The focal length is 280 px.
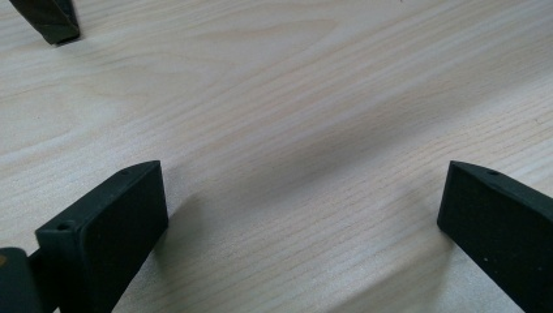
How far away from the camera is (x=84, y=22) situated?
7.70 inches

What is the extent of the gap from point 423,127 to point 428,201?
4.3cm

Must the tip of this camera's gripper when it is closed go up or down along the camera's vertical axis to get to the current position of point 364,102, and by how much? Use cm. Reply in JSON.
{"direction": "up", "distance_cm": 3.8}

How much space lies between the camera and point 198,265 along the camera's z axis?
0.12 m

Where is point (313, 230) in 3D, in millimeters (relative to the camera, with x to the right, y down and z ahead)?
(18, 35, 132)

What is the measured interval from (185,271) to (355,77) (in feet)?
0.46

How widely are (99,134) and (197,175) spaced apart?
0.206ft

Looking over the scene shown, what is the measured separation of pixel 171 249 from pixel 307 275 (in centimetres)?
6.2

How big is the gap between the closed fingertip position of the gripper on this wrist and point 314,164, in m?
0.04

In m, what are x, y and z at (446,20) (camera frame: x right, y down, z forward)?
(0.115, -0.091, 0.188)

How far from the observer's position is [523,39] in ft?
0.59

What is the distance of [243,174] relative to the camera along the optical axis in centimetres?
14.5

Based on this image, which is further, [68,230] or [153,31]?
[153,31]

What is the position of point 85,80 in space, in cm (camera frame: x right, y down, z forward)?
(-11.7, -4.7, 17.3)

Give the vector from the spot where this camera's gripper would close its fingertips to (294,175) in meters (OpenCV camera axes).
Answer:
(-0.001, 0.003, 0.032)

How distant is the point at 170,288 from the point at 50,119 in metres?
0.12

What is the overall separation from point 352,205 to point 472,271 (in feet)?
0.19

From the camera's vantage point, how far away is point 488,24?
0.19m

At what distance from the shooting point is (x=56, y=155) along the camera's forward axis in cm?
15.1

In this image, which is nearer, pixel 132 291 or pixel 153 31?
pixel 132 291

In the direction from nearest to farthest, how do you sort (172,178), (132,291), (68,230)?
(68,230), (132,291), (172,178)

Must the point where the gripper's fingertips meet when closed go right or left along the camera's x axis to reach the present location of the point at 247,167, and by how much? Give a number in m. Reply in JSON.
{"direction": "left", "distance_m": 0.025}

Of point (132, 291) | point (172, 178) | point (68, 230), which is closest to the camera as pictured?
point (68, 230)

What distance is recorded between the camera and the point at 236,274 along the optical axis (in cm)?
12.4

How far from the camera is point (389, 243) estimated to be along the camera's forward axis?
0.424ft

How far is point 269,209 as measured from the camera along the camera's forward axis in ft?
0.45
